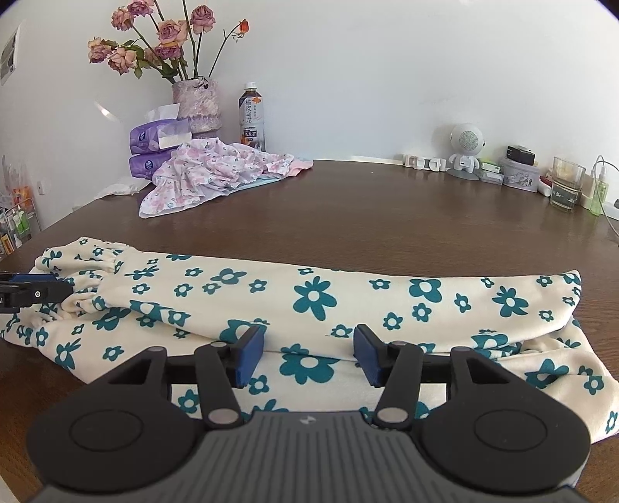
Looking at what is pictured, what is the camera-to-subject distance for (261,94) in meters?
0.668

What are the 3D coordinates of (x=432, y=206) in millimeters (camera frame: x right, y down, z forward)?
(186, -84, 407)

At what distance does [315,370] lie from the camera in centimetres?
14.8

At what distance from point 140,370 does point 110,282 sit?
173 millimetres

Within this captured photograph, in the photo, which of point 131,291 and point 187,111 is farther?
point 187,111

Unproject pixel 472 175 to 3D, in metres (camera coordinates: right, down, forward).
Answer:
(0.384, -0.205, 0.584)

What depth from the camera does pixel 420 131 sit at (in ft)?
2.071

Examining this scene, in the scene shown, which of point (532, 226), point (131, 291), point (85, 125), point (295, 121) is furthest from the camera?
point (85, 125)

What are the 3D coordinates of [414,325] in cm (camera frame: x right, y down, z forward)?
(7.0, 4.2, 18.2)

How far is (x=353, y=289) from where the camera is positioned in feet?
0.663

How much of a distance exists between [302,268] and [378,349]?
135mm

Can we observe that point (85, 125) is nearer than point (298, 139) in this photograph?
No

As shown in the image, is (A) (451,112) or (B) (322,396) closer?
(B) (322,396)

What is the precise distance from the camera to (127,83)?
0.713m

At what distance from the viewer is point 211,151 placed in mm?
518

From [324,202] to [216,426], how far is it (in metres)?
0.386

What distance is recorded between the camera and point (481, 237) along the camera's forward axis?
316 millimetres

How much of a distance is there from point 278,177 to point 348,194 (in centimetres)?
15.3

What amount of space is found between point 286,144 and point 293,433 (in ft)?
2.498

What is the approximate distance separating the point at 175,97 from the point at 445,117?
0.684 meters

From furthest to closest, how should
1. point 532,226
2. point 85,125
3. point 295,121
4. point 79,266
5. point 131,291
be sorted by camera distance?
point 85,125 → point 295,121 → point 532,226 → point 79,266 → point 131,291

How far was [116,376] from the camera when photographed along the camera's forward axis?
64 mm

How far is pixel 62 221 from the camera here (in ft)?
1.422
